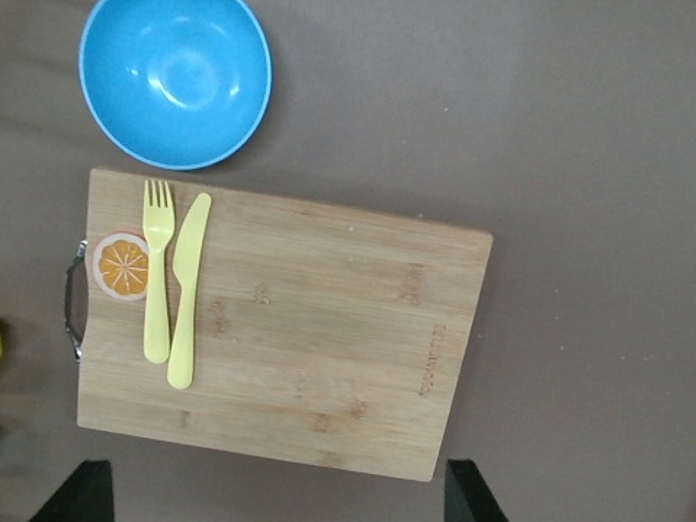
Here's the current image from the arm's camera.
Query: Relative to the gripper, how far over to the left or right is the cutting board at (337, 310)? Roughly is fine.
Result: That's 3 centimetres to the right.
Query: how far is the yellow fork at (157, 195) off the gripper centerline, left or right? Roughly is fine.
Result: About 12 centimetres to the left, I think.
Query: On which side, left or right, of the fingers is the orange at (122, 253)?
Result: Hmm, left.
Query: Gripper-to-yellow knife alignment offset, please. Roughly is fine.
Result: You'd go 10 centimetres to the left and 3 centimetres up.
Query: Quick one: in the hand's frame, is the orange at (122, 253) up or down from the tool line, and how far? Roughly is fine.
Result: Go 4 centimetres up.
